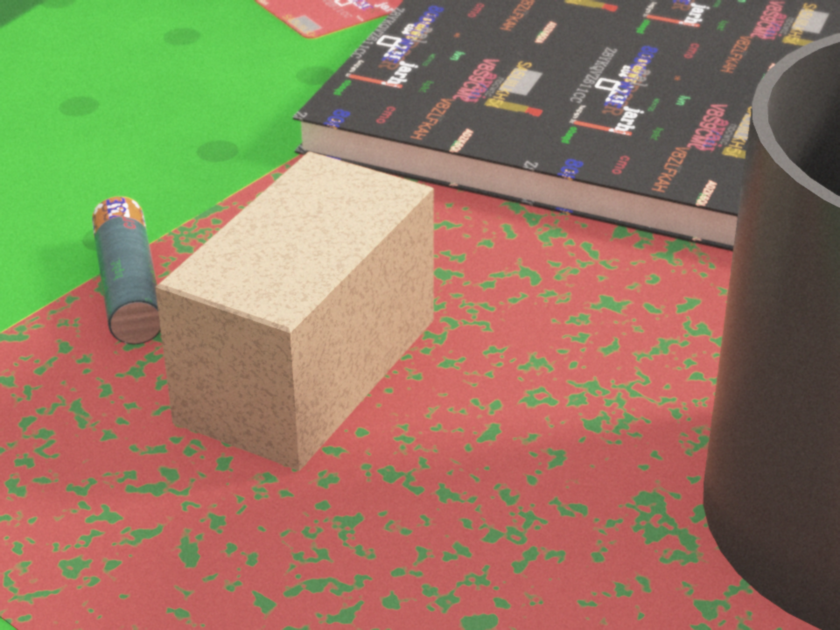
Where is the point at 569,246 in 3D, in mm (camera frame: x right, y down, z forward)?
(42, -19, 473)

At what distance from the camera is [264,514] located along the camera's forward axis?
1.275ft

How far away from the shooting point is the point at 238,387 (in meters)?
0.393

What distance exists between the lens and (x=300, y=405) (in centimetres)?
38.9

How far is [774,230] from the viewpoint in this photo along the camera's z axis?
0.323m

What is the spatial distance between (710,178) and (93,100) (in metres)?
0.199

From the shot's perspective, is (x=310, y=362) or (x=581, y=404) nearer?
(x=310, y=362)

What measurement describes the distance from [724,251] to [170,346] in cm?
16.2

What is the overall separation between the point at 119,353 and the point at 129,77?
0.146m

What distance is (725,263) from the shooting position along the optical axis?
466mm

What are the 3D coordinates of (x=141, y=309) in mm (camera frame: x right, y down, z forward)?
(-71, -1, 432)

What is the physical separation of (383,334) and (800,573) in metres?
0.120

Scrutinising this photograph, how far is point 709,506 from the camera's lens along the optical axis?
0.383 meters

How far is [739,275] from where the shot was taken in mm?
344

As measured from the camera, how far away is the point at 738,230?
0.344 metres

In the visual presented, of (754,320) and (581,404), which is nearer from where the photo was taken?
(754,320)

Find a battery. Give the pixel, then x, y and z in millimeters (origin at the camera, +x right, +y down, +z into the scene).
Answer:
(126, 270), at (-76, -11, 441)

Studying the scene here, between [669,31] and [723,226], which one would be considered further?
[669,31]
